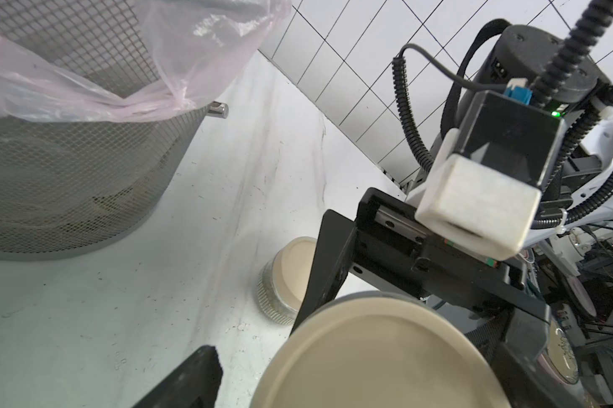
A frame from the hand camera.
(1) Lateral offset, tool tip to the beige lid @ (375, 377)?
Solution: right 0.3 in
